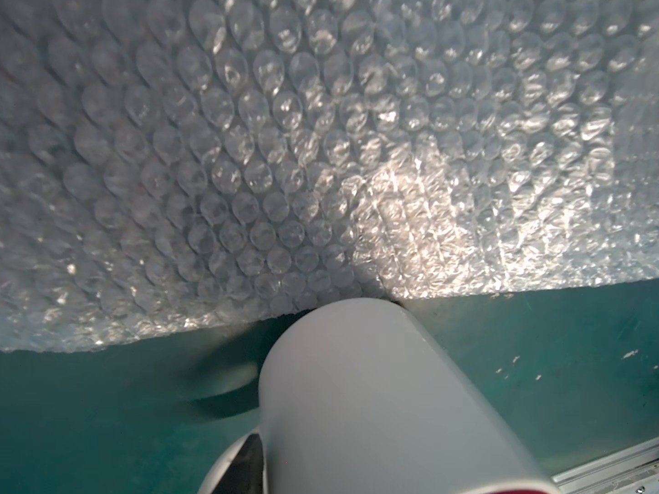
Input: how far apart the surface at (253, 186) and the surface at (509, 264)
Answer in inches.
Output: Roughly 4.6 inches in a straight line.
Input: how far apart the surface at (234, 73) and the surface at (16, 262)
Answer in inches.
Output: Roughly 3.3 inches in a straight line.
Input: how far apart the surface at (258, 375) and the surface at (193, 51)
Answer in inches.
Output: Roughly 4.7 inches in a straight line.
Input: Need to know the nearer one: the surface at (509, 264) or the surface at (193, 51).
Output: That's the surface at (193, 51).
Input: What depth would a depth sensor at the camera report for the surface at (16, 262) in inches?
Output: It's roughly 3.6 inches from the lens.
